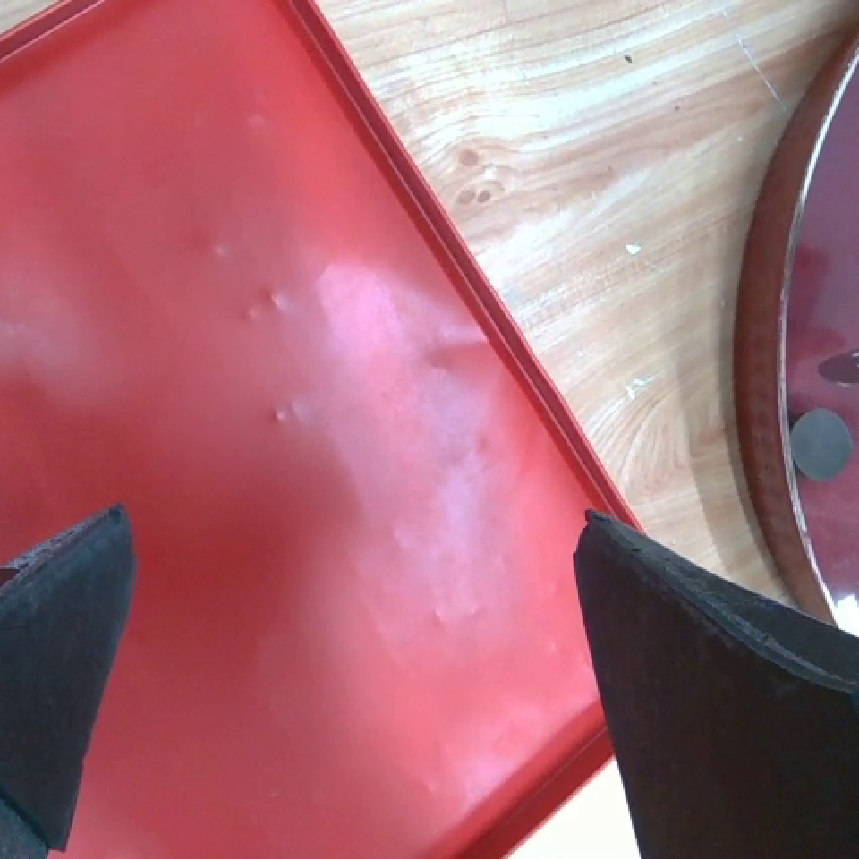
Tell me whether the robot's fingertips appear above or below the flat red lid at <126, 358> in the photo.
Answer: below
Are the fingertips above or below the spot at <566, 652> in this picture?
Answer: above
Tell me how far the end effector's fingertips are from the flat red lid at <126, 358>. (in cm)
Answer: 8.0 centimetres
